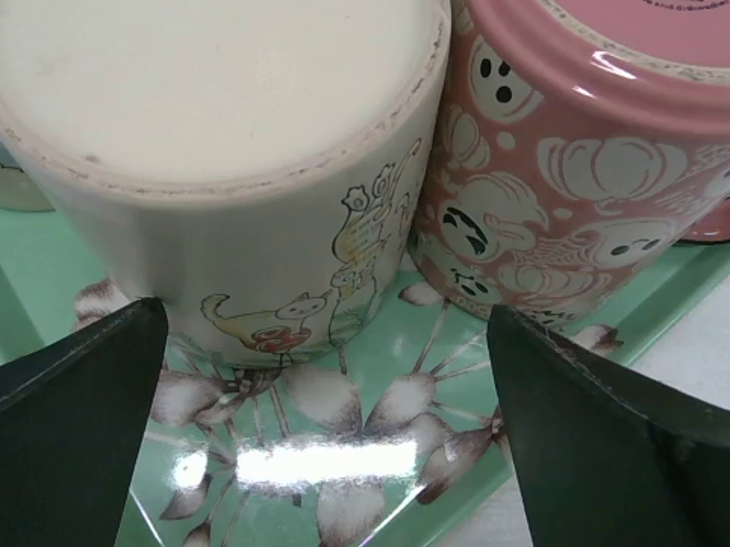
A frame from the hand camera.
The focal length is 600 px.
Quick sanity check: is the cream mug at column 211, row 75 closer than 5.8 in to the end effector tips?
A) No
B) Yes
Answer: B) Yes
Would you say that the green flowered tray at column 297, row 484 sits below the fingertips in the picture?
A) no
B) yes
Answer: B) yes
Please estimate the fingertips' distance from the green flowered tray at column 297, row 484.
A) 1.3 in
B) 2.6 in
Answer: B) 2.6 in
